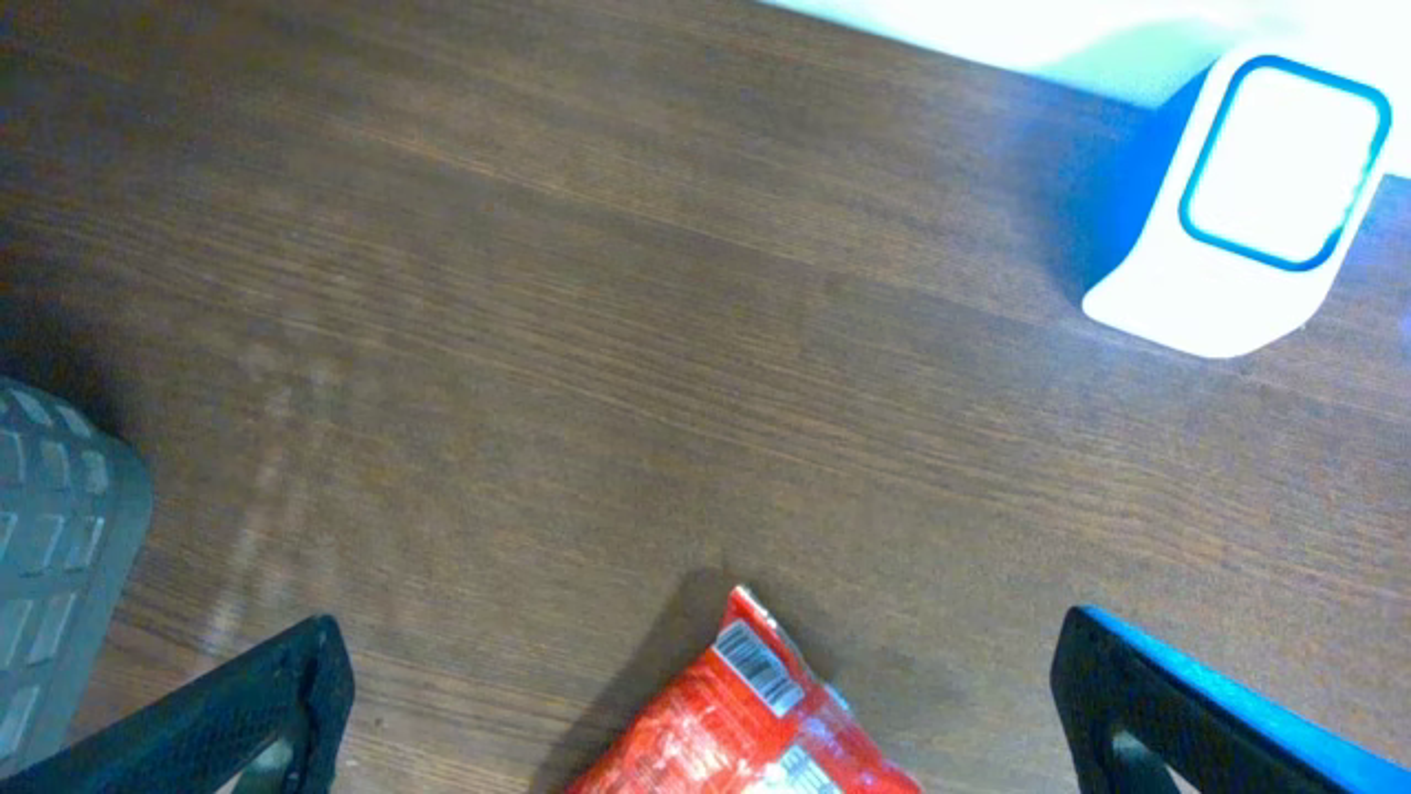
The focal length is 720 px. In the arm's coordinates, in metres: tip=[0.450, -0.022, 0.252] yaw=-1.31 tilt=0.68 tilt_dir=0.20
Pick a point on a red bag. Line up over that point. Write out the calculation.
Red bag: at (746, 728)
Where the gripper would land: (678, 585)
Error right in the image ≈ 0.029 m
Error up in the image ≈ -0.056 m
Image right, in the arm's axes = (cos(yaw), sin(yaw)) = (cos(-1.31), sin(-1.31)) = (0.258, -0.966)
Image up, in the arm's axes = (-sin(yaw), cos(yaw)) = (0.966, 0.258)
Move = error right × image right + error up × image up = 0.029 × (0.258, -0.966) + (-0.056) × (0.966, 0.258) = (-0.047, -0.042) m
Target = tip + move = (0.450, -0.022) + (-0.047, -0.042) = (0.403, -0.064) m
Distance to move = √((-0.047)² + (-0.042)²) = 0.063 m
Lined up to begin with (within 0.02 m)? 0.063 ≥ 0.02, so no
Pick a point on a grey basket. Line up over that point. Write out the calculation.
Grey basket: at (76, 486)
Where the gripper would land: (678, 585)
Error right in the image ≈ -0.244 m
Error up in the image ≈ 0.038 m
Image right, in the arm's axes = (cos(yaw), sin(yaw)) = (cos(-1.31), sin(-1.31)) = (0.258, -0.966)
Image up, in the arm's axes = (-sin(yaw), cos(yaw)) = (0.966, 0.258)
Move = error right × image right + error up × image up = -0.244 × (0.258, -0.966) + 0.038 × (0.966, 0.258) = (-0.026, 0.246) m
Target = tip + move = (0.450, -0.022) + (-0.026, 0.246) = (0.424, 0.224) m
Distance to move = √((-0.026)² + 0.246²) = 0.247 m
Lined up to begin with (within 0.02 m)? 0.247 ≥ 0.02, so no
